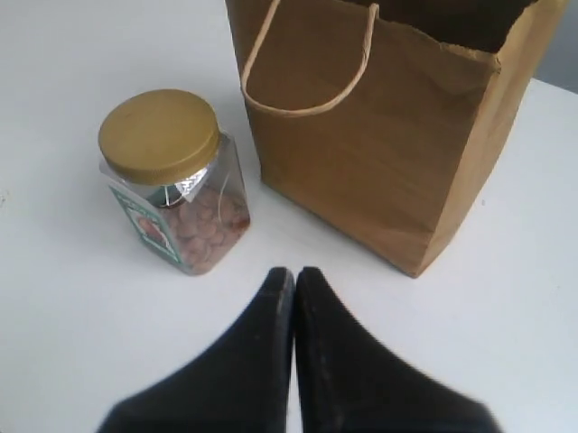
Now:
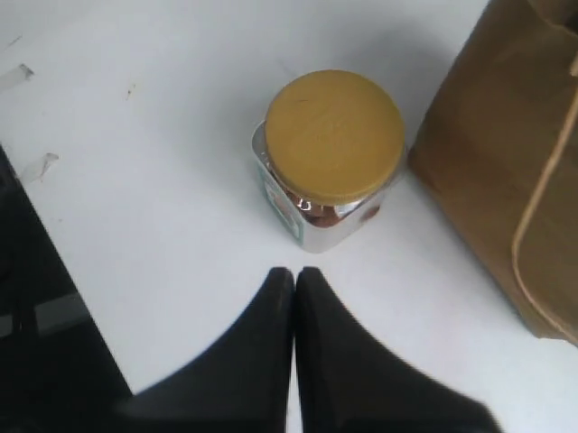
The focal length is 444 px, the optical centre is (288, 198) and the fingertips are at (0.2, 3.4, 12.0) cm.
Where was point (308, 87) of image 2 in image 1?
[130, 107]
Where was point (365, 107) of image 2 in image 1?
[180, 104]
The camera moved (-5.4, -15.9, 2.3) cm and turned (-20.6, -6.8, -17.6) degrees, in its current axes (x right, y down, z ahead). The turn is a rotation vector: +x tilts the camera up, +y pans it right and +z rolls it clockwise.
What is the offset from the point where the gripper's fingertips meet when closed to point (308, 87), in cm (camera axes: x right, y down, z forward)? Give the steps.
Match in image 1: (130, 107)
Lens distortion: small
With the camera's turn undone = (130, 107) rotated by (20.6, 6.8, 17.6) degrees = (231, -117)
Shift in y = -117 − 87 = -204 px
Pixels from centre = -117 − 198 = -315 px
Depth = (focal length × move down − pixels from centre × move ahead) / shift = (444 × (-15.9) − (-315) × 2.3) / (-204) = (-7059.6 − (-724.5)) / (-204) = -6335.1 / (-204) = 31.1 cm
Right of the camera = (x − centre x) × depth / focal length = (308 − 288) × 31.1 / 444 = 1.4 cm
Down from the camera = (y − centre y) × depth / focal length = (87 − 198) × 31.1 / 444 = -7.8 cm
Offset = (right, down, depth) − fingertips = (1.4, -7.8, 31.1) − (0.2, 3.4, 12.0) = (1.2, -11.2, 19.1) cm
Between the fingers? no
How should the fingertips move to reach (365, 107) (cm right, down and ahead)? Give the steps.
Match in image 1: (180, 104)
Lens distortion: small
With the camera's turn undone = (180, 104) rotated by (20.6, 6.8, 17.6) degrees = (286, -106)
Shift in y = -106 − 107 = -213 px
Pixels from centre = -106 − 198 = -304 px
Depth = (focal length × move down − pixels from centre × move ahead) / shift = (444 × (-15.9) − (-304) × 2.3) / (-213) = (-7059.6 − (-699.2)) / (-213) = -6360.4 / (-213) = 29.9 cm
Right of the camera = (x − centre x) × depth / focal length = (365 − 288) × 29.9 / 444 = 5.2 cm
Down from the camera = (y − centre y) × depth / focal length = (107 − 198) × 29.9 / 444 = -6.1 cm
Offset = (right, down, depth) − fingertips = (5.2, -6.1, 29.9) − (0.2, 3.4, 12.0) = (5.0, -9.5, 17.9) cm
Between the fingers? no
